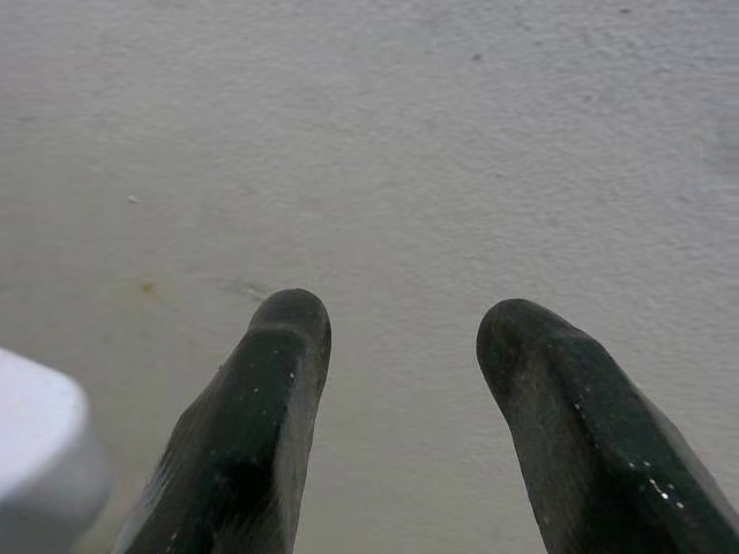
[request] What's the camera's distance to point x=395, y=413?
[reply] Its depth is about 0.283 metres.
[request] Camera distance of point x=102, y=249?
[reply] Its depth is about 0.304 metres.
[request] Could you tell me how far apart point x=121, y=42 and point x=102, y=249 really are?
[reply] Approximately 0.133 metres.
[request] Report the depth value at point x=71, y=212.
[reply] Its depth is about 0.298 metres.
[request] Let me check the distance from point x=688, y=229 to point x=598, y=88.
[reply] Roughly 0.066 metres.
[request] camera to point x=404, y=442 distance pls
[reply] Somewhere near 0.292 metres.
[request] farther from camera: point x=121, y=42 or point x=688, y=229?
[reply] Point x=121, y=42, it's more distant.
